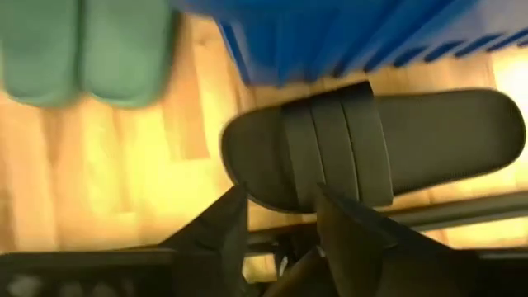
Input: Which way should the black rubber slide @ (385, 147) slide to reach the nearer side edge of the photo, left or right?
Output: Right.
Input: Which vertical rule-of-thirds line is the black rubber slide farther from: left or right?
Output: Left.
